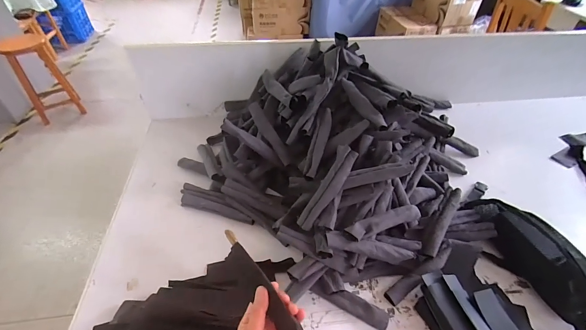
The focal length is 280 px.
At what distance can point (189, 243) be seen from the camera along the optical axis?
2.115ft

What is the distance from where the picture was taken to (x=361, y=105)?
65.0 cm

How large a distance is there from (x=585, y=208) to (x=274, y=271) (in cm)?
89.2

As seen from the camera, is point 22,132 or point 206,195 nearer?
point 206,195

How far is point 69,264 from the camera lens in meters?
1.451

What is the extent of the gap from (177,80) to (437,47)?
186.6cm

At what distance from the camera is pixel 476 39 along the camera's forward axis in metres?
1.742

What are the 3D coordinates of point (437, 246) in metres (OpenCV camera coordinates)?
(0.299, 0.170, 0.589)

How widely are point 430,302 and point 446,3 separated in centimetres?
242.7

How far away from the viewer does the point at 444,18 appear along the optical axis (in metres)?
2.215

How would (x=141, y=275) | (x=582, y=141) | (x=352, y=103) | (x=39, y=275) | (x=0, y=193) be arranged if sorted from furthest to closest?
(x=0, y=193)
(x=39, y=275)
(x=582, y=141)
(x=352, y=103)
(x=141, y=275)

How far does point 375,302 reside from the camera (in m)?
0.553

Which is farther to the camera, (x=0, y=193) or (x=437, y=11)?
(x=437, y=11)

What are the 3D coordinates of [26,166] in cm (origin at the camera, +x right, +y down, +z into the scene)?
(-169.9, 0.6, 180.8)

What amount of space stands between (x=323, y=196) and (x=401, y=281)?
0.230m

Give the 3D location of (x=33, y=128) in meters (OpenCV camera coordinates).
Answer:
(-1.941, -0.275, 2.123)

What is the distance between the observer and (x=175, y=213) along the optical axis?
0.708 meters

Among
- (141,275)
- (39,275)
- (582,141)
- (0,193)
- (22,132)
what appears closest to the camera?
(141,275)

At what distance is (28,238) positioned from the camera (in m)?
1.477

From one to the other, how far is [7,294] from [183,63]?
1471mm

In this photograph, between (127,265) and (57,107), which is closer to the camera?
(127,265)

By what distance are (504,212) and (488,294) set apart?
8.24 inches

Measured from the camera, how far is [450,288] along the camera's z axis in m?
0.526
